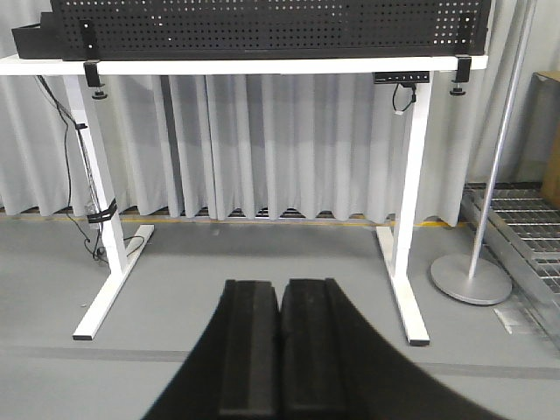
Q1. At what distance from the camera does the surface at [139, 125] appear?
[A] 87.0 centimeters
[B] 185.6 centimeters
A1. B

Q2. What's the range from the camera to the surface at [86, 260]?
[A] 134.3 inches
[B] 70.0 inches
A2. B

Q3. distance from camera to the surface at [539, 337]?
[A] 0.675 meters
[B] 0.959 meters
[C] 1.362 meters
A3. C

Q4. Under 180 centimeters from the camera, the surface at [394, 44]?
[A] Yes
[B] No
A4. A

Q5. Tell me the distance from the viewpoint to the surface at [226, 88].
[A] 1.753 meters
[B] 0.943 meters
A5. A

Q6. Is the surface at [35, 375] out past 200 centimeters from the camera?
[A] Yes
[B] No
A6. B

